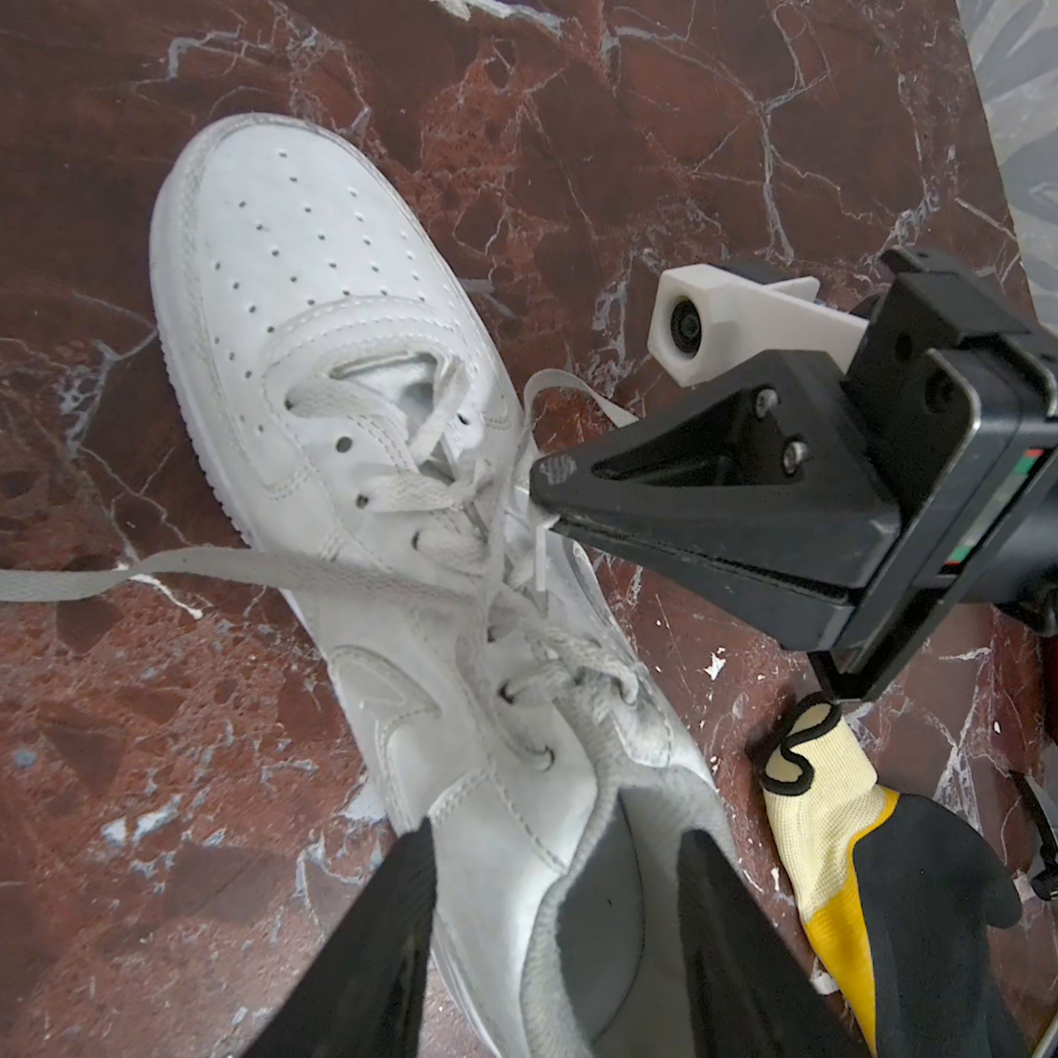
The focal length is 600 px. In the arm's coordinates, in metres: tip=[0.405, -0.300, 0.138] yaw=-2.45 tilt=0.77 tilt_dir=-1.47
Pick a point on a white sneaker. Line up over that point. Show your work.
White sneaker: at (338, 372)
Spot straight below the gripper: (486, 823)
Gap right in the picture: about -0.027 m
Gap up in the picture: about 0.091 m
Picture right, in the arm's axes = (cos(yaw), sin(yaw)) = (cos(-2.45), sin(-2.45)) = (-0.770, -0.638)
Picture up, in the arm's axes = (-sin(yaw), cos(yaw)) = (0.638, -0.770)
Move = gap right * picture right + gap up * picture up = -0.027 * (-0.770, -0.638) + 0.091 * (0.638, -0.770) = (0.079, -0.053) m
Goal = tip + move = (0.405, -0.300) + (0.079, -0.053) = (0.484, -0.353) m
Length of the move = sqrt(0.079^2 + (-0.053)^2) = 0.095 m
Lined up before the move (within 0.02 m)? 0.095 >= 0.02, so no
